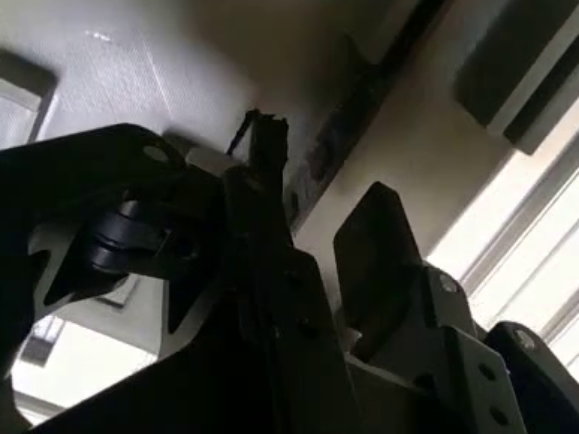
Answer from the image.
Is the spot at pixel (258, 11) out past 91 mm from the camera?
Yes.

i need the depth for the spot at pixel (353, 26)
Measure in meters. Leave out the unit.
0.150

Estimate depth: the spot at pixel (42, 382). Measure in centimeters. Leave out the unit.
21.5

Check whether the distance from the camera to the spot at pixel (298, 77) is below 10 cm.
No.

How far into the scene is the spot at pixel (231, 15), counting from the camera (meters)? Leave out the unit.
0.147

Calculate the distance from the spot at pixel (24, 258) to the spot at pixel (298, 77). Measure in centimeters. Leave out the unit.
9.7

